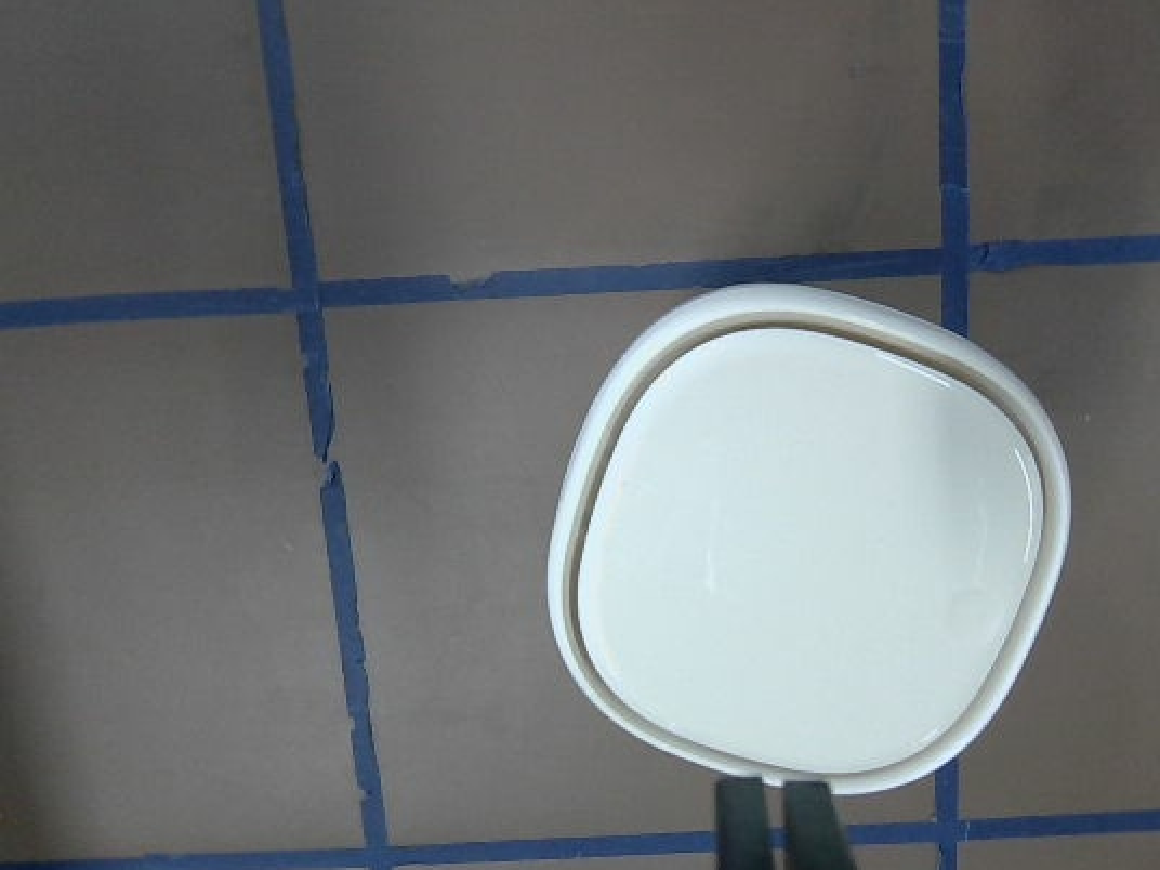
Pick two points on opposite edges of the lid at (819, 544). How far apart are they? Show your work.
Physical span ≈ 12.9 cm
Edges: (573, 462), (1041, 618)
Span in the image = √((1041 − 573)² + (618 − 462)²) = 493 px
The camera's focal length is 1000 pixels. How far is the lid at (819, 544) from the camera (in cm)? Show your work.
Depth = focal length × physical span / span in the image = 1000 × 12.9 / 493 = 26.2 cm
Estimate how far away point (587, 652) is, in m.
0.265
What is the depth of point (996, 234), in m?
0.372
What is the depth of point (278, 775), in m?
0.424
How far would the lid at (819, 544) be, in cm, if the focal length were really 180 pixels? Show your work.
Depth = focal length × physical span / span in the image = 180 × 12.9 / 493 = 4.7 cm
